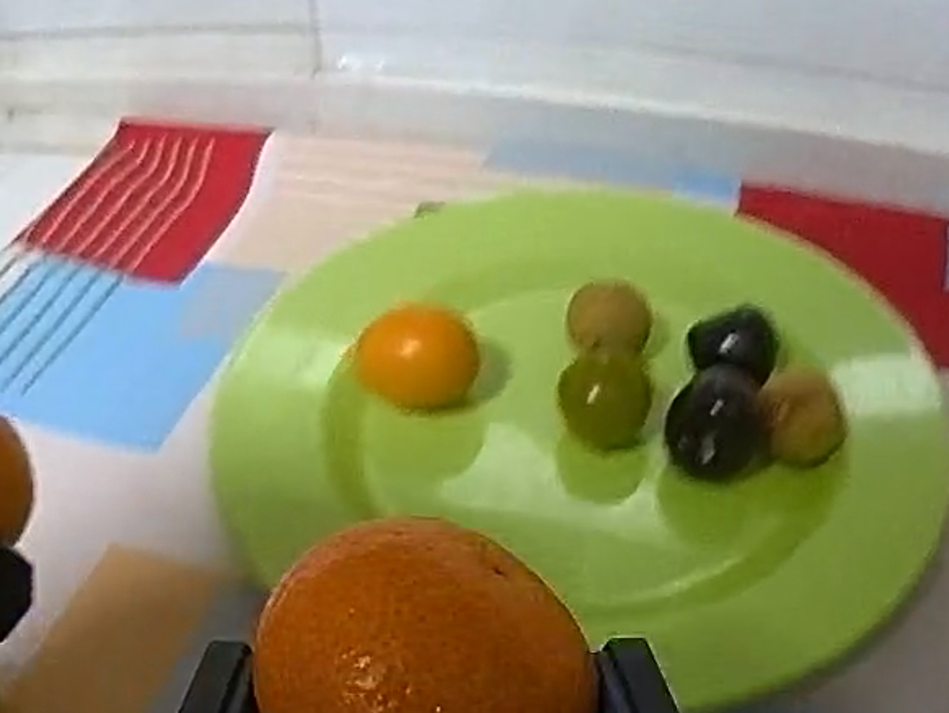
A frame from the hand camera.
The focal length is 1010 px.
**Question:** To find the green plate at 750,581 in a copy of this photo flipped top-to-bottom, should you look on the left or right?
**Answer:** right

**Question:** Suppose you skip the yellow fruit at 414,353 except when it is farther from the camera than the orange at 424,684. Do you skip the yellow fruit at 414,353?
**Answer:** no

